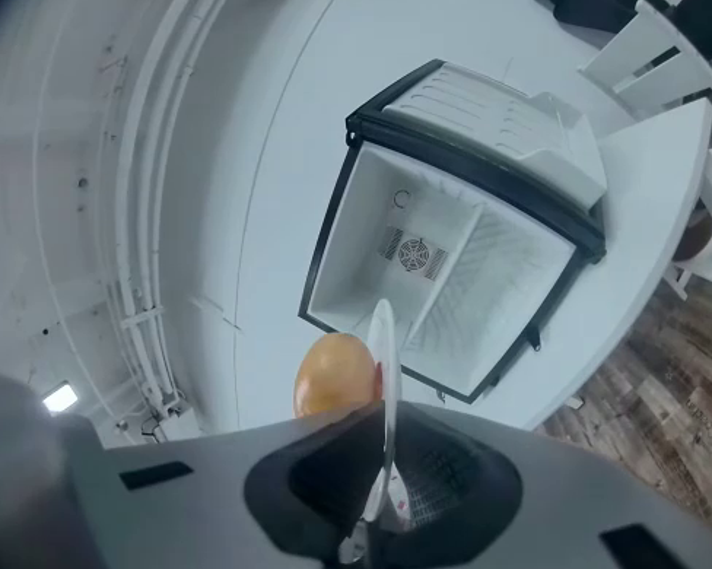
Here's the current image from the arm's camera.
Along the optical axis, what's the offset from pixel 358,99 to pixel 261,258? (in cm)
Answer:
49
Pixel 279,238 — depth? (in cm)
Answer:
130
So how far is pixel 279,238 from pixel 482,260? (in cm)
Answer:
113
What's the camera depth reading for pixel 482,260? (in cm)
Answer:
51
What's the camera-distance offset of pixel 196,285 beyond pixel 463,280? (in cm)
Answer:
123
From the camera, how far is pixel 277,148? (in cm)
Answer:
114
Please give distance of pixel 196,285 from pixel 277,148. (in cm)
Answer:
137
